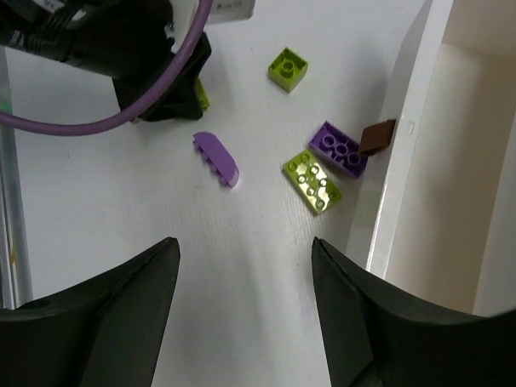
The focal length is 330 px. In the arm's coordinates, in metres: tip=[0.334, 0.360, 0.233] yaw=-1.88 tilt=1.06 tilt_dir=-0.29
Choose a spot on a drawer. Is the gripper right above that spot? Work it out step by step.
Drawer: pixel (441, 225)
Going straight down, the gripper lands at: (257, 258)
Gap right in the image: about 0.156 m
Gap up in the image: about 0.027 m
Image right, in the arm's axes = (cos(yaw), sin(yaw)) = (cos(-1.88), sin(-1.88)) = (-0.304, -0.953)
Image up, in the arm's axes = (-sin(yaw), cos(yaw)) = (0.953, -0.304)
Move = gap right * image right + gap up * image up = 0.156 * (-0.304, -0.953) + 0.027 * (0.953, -0.304) = (-0.022, -0.157) m
New position = tip + move = (0.334, 0.360) + (-0.022, -0.157) = (0.312, 0.203) m
Length of the move = sqrt((-0.022)^2 + (-0.157)^2) = 0.159 m
Lined up (within 0.02 m)? 0.159 >= 0.02, so no
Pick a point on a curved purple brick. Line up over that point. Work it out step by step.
Curved purple brick: pixel (206, 140)
Going straight down, the gripper lands at: (257, 258)
Gap right in the image: about -0.054 m
Gap up in the image: about 0.119 m
Image right, in the arm's axes = (cos(yaw), sin(yaw)) = (cos(-1.88), sin(-1.88)) = (-0.304, -0.953)
Image up, in the arm's axes = (-sin(yaw), cos(yaw)) = (0.953, -0.304)
Move = gap right * image right + gap up * image up = -0.054 * (-0.304, -0.953) + 0.119 * (0.953, -0.304) = (0.130, 0.015) m
New position = tip + move = (0.334, 0.360) + (0.130, 0.015) = (0.464, 0.375) m
Length of the move = sqrt(0.130^2 + 0.015^2) = 0.131 m
Lined up to begin with (within 0.02 m)? 0.131 >= 0.02, so no
